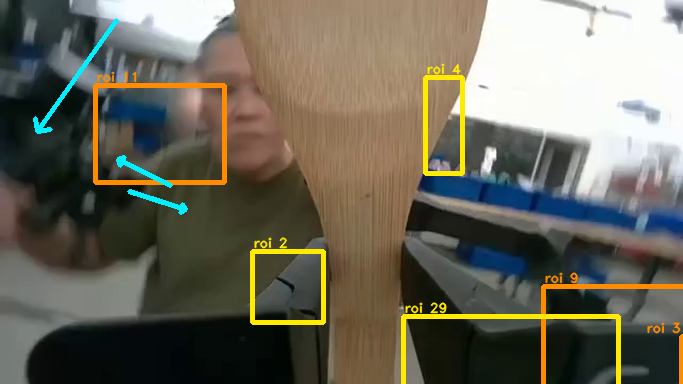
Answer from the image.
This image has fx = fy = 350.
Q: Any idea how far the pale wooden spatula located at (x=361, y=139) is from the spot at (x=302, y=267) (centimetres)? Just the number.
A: 3.7
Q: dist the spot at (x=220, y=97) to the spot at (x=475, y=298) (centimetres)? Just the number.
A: 51.5
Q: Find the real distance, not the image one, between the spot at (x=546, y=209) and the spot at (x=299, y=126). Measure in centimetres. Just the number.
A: 318.7
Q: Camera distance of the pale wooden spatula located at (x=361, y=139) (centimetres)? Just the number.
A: 9.3
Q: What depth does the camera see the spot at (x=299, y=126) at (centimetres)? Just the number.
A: 9.4
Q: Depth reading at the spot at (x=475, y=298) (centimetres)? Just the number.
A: 6.9
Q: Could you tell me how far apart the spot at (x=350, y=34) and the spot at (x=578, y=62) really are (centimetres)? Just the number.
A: 408.2
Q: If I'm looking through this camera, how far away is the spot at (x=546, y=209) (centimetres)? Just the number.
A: 280.5
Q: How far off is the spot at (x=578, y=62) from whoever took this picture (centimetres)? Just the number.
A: 326.8
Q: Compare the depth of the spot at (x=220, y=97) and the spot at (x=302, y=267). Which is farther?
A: spot at (x=220, y=97)
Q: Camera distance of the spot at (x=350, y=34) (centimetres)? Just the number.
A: 8.9
